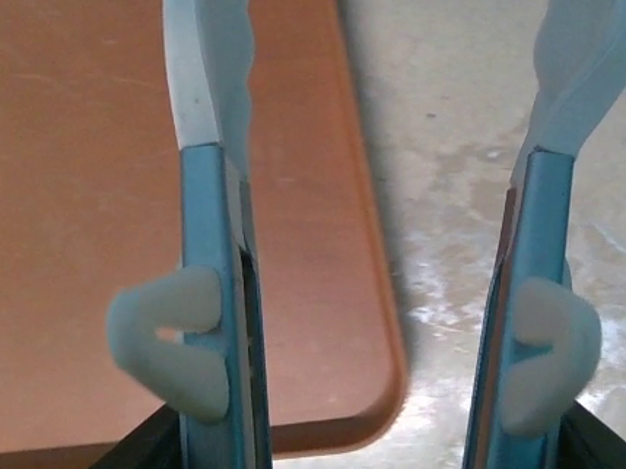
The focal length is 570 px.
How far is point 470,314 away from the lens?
0.229 meters

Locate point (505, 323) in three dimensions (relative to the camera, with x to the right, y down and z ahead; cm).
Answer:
(2.6, 1.2, 7.5)

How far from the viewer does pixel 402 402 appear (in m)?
0.234

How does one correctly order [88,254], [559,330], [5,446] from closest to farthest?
1. [559,330]
2. [88,254]
3. [5,446]

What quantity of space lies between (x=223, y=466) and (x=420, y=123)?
0.550 ft

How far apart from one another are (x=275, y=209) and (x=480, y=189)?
83 mm

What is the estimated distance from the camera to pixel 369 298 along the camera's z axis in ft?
0.767

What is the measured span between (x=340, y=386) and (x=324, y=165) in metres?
0.094

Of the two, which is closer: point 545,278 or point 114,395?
point 545,278

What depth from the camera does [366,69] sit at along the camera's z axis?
0.715ft

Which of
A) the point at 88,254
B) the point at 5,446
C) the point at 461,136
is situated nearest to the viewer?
the point at 461,136

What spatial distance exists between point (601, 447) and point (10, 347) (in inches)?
11.07

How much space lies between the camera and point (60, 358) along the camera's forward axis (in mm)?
279

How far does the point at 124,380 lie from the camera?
0.897 feet

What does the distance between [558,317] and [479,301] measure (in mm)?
162

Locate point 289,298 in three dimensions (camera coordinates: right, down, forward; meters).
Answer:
(-0.009, 0.027, 0.243)

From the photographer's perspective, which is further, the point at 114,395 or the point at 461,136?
the point at 114,395

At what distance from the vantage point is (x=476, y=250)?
22.3 cm

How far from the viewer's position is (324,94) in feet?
0.720

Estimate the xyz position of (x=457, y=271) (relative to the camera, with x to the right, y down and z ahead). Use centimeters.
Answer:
(5.8, 1.5, 22.7)

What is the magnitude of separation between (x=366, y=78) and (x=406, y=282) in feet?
0.273

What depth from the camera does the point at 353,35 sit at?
216mm
